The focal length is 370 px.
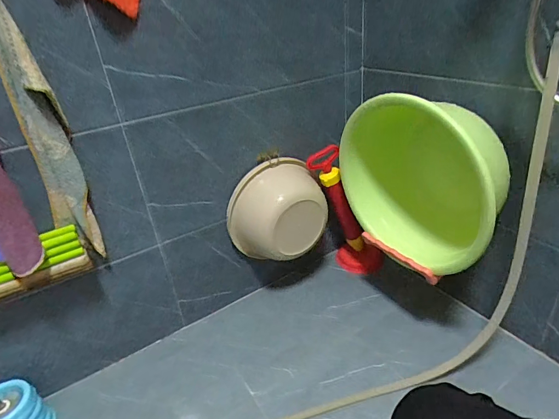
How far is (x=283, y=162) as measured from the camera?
37.75 inches

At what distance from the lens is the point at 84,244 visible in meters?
0.774

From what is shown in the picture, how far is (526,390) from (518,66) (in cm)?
70.9

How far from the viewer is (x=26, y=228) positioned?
0.663 meters

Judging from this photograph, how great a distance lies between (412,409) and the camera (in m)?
0.381

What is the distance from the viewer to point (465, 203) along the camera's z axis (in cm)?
88.7

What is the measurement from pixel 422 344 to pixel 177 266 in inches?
25.27

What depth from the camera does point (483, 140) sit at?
79.9 centimetres

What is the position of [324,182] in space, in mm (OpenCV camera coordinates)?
(120, -73, 1001)

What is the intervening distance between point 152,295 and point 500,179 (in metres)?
0.876

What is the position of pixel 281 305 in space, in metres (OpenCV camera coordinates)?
(0.005, 0.271, 1.052)

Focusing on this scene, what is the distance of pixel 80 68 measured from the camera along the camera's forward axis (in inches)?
27.08

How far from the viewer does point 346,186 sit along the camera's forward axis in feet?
3.126

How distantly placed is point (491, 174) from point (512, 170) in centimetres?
10.0

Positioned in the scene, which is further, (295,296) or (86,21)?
(295,296)

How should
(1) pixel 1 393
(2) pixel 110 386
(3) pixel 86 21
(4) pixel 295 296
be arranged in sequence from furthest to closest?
(4) pixel 295 296 > (2) pixel 110 386 > (1) pixel 1 393 > (3) pixel 86 21

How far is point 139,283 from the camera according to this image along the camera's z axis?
2.976 ft

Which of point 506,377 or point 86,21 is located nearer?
point 86,21

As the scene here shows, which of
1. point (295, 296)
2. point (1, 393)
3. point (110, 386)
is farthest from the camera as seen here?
point (295, 296)

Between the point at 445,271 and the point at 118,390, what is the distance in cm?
80.0

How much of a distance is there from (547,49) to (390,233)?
0.507 metres

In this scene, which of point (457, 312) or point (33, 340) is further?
point (457, 312)

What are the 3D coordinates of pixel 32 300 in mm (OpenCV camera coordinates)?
(-537, 199, 811)
